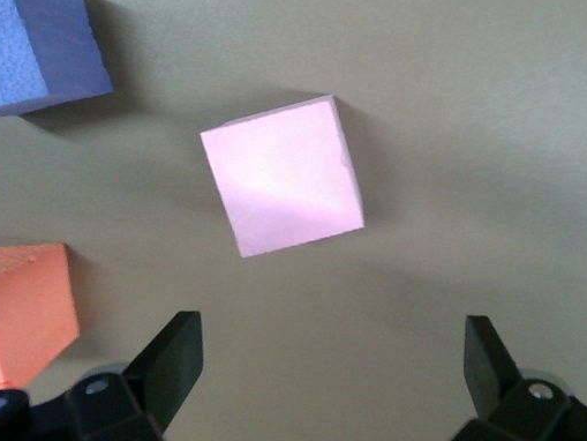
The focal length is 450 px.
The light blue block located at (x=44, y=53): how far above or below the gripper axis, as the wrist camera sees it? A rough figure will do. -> 110 mm up.
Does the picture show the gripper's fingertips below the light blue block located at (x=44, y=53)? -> Yes.
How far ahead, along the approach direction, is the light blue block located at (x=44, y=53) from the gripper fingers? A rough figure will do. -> Approximately 43 mm.
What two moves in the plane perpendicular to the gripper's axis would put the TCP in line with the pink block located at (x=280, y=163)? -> 27 mm left and 61 mm up.
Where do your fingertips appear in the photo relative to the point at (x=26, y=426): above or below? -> Above.
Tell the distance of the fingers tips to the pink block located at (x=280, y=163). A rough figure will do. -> Approximately 81 mm.
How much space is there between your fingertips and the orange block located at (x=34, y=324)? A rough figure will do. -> Approximately 189 mm.
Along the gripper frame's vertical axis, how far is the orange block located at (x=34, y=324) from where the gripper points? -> 30 mm down.
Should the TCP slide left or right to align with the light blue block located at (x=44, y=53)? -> Left.
